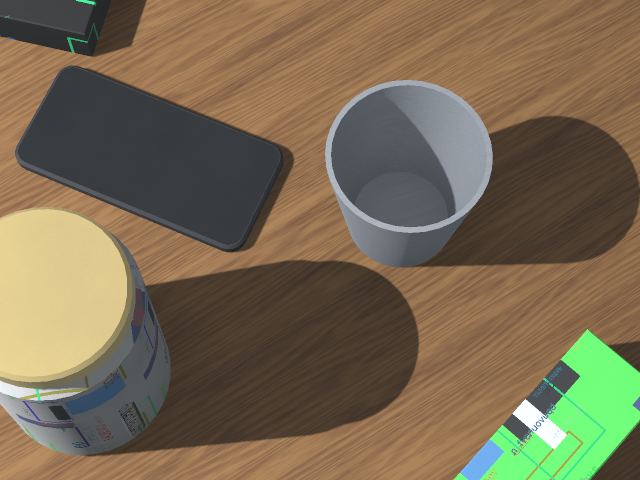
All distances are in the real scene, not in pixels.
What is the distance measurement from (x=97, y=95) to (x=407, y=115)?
18.6 centimetres

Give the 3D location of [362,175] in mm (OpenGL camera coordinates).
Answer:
(24, 36, -774)

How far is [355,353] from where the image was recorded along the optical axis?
0.754 meters

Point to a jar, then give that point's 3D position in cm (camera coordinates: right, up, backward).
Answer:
[76,334], at (-10.7, -4.2, -61.1)

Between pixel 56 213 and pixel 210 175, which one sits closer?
pixel 56 213

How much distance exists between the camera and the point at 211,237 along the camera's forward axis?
2.525 ft

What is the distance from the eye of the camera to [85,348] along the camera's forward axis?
609mm

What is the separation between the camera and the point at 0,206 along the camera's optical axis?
0.786 metres

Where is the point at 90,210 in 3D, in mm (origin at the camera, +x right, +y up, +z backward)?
(-130, 17, -785)

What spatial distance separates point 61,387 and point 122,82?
0.821 feet

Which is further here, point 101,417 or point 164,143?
point 164,143

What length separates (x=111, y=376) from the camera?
0.629m

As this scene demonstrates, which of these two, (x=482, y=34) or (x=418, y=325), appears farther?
(x=482, y=34)

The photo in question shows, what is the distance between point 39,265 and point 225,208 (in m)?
0.172

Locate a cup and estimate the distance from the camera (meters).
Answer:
[407,168], 0.785 meters

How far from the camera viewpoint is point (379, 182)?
2.579 ft

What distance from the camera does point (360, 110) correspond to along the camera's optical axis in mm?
721

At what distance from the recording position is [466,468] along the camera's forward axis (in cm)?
69.4

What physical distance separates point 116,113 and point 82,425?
0.673 ft
